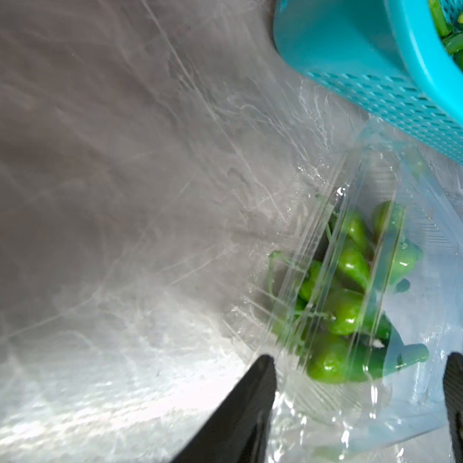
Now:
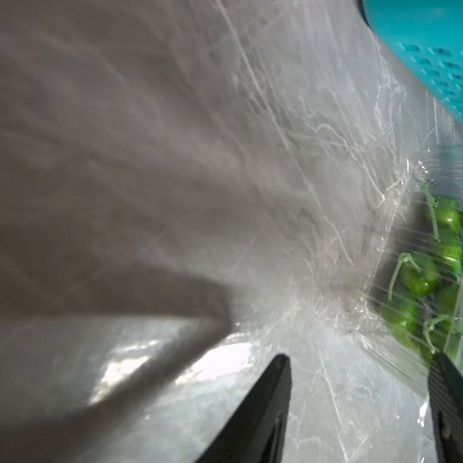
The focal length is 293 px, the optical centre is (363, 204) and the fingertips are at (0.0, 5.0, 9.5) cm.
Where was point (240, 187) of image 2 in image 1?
[173, 142]
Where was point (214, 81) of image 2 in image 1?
[149, 65]
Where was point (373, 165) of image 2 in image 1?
[302, 142]
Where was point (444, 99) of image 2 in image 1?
[368, 108]
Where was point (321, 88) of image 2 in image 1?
[243, 77]
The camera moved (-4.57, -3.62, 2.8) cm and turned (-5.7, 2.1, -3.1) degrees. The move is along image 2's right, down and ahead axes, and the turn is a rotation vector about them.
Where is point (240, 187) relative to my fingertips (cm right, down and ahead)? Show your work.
Same point in image 1: (173, 142)
Lens distortion: small
With the camera's turn undone = (173, 142) rotated by (5.7, -2.1, 3.1) degrees = (156, 98)
Disparity in y = 98 − 187 = -89 px
Pixels from centre = 98 − 204 = -106 px
Depth = (focal length × move down − pixels from centre × move ahead) ÷ disparity = (293 × (-3.62) − (-106) × 2.8) ÷ (-89) = (-1060.66 − (-296.8)) ÷ (-89) = -763.86 ÷ (-89) = 8.6 cm
Right of the camera = (x − centre x) × depth ÷ focal length = (240 − 363) × 8.6 ÷ 293 = -3.6 cm
Down from the camera = (y − centre y) × depth ÷ focal length = (187 − 204) × 8.6 ÷ 293 = -0.5 cm
Offset = (right, down, depth) − fingertips = (-3.6, -0.5, 8.6) − (0.0, 5.0, 9.5) = (-3.6, -5.5, -0.9) cm
Between the fingers? no
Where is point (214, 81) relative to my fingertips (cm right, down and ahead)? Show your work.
Same point in image 1: (149, 65)
Lens distortion: small
With the camera's turn undone = (149, 65) rotated by (5.7, -2.1, 3.1) degrees = (128, 10)
Disparity in x = 128 − 214 = -86 px
Pixels from centre = 128 − 363 = -235 px
Depth = (focal length × move right − pixels from centre × move ahead) ÷ disparity = (293 × (-4.57) − (-235) × 2.8) ÷ (-86) = (-1339.01 − (-658)) ÷ (-86) = -681.01 ÷ (-86) = 7.9 cm
Right of the camera ≈ -4.0 cm
Down from the camera ≈ -3.1 cm
Offset = (right, down, depth) − fingertips = (-4.0, -3.1, 7.9) − (0.0, 5.0, 9.5) = (-4.0, -8.1, -1.6) cm
Between the fingers? no
